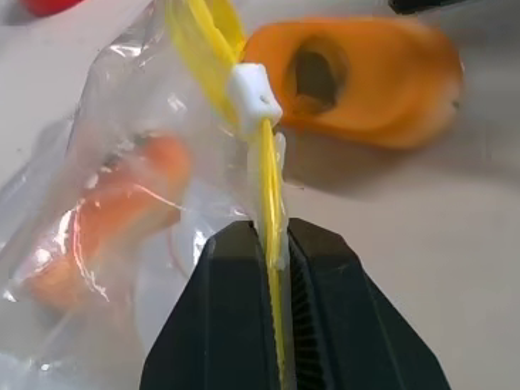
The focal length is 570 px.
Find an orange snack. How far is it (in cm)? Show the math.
Position in the image: (365, 80)
Edge pixels: (353, 19), (353, 140)
Size in pixels = 140 − 19 = 121 px
True size ≈ 3.7 cm
Distance = focal length × true size / size in pixels = 570 × 3.7 / 121 = 17.4 cm
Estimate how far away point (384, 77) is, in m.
0.163
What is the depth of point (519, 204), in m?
0.148
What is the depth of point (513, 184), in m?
0.153
